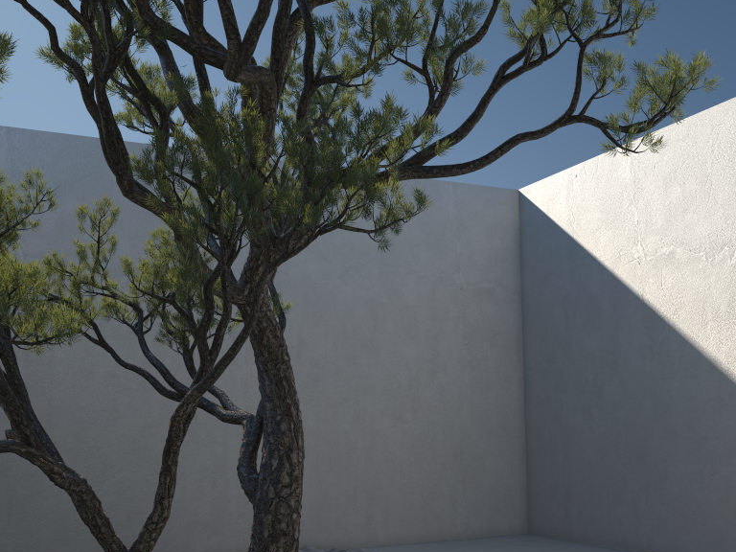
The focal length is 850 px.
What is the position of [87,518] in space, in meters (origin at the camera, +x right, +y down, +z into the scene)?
(-0.82, 0.71, 2.40)

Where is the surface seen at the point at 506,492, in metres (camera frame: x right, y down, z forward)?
(1.08, 1.68, 6.50)

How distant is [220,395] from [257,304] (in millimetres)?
987

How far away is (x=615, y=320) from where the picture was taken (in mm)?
5863

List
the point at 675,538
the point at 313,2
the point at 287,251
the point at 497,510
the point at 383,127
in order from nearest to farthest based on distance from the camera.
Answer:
the point at 383,127, the point at 287,251, the point at 313,2, the point at 675,538, the point at 497,510

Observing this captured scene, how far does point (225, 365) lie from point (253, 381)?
141 inches

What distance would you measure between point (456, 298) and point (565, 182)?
118cm

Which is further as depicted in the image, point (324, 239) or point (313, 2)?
point (324, 239)

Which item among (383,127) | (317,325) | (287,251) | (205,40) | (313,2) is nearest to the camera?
(383,127)

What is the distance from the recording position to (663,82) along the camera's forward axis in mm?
2222

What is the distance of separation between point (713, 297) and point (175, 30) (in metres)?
4.01

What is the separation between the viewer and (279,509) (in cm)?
258

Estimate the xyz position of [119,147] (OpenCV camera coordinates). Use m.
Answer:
(-0.66, -0.34, 2.30)

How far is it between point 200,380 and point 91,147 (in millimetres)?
3701

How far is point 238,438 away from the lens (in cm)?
563

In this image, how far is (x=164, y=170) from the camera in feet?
7.19

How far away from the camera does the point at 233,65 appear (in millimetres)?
2091

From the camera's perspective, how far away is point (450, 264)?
21.7 feet

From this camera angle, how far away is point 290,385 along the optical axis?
2801 mm

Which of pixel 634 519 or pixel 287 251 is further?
pixel 634 519

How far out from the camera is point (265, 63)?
3607mm

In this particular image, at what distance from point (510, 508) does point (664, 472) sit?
1495 mm

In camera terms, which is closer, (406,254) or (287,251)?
(287,251)
